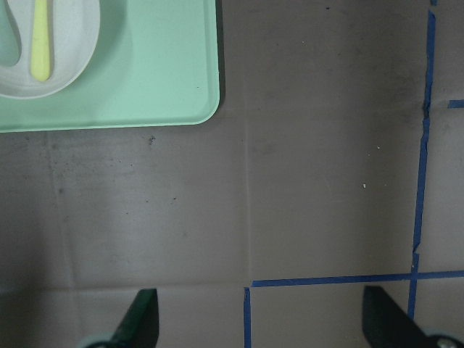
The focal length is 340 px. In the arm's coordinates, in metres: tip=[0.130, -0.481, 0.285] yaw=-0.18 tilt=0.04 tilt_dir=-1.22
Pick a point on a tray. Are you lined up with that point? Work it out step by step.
Tray: pixel (150, 74)
Spot straight below the gripper: (240, 189)
Offset right in the image ≈ -0.109 m
Offset up in the image ≈ 0.150 m
Image right, in the arm's axes = (cos(yaw), sin(yaw)) = (cos(-0.18), sin(-0.18)) = (0.984, -0.179)
Image up, in the arm's axes = (-sin(yaw), cos(yaw)) = (0.179, 0.984)
Move = offset right * image right + offset up * image up = -0.109 * (0.984, -0.179) + 0.150 * (0.179, 0.984) = (-0.080, 0.167) m
Goal = tip + move = (0.130, -0.481) + (-0.080, 0.167) = (0.050, -0.314) m
Length of the move = sqrt((-0.080)^2 + 0.167^2) = 0.185 m
Lined up (within 0.02 m)? 0.185 >= 0.02, so no
